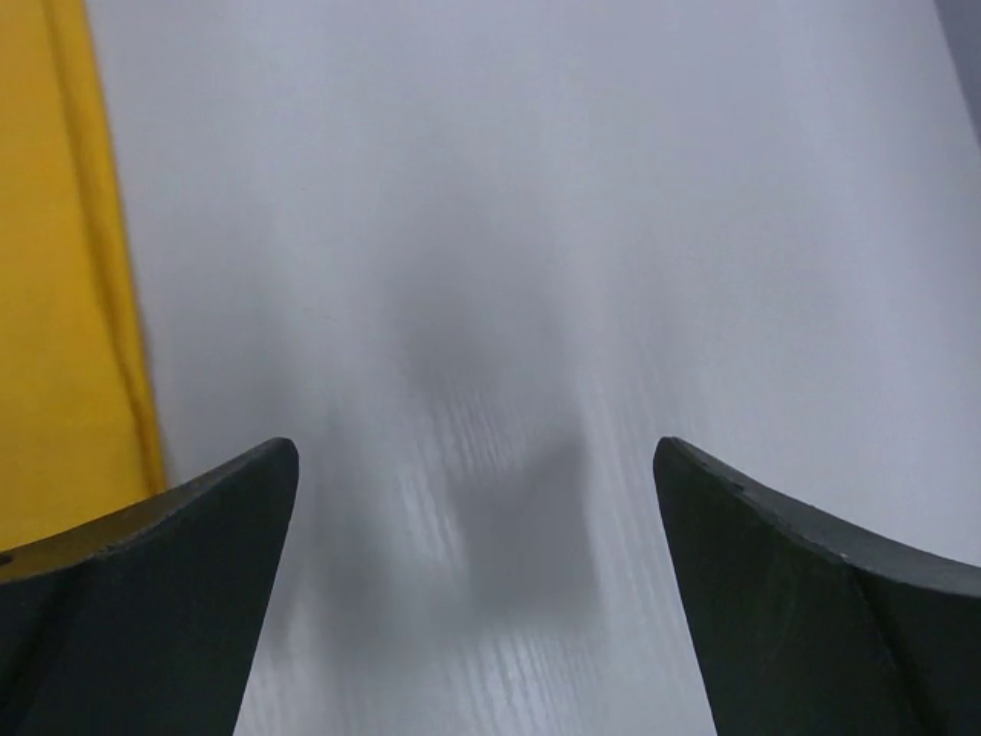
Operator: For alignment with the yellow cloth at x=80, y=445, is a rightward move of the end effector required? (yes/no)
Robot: no
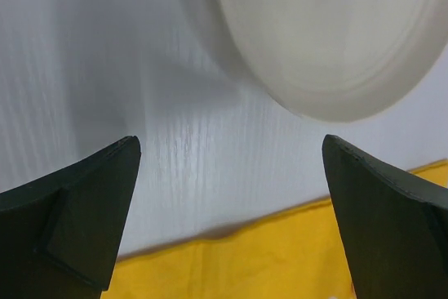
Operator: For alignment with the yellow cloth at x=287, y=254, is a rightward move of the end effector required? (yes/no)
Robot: yes
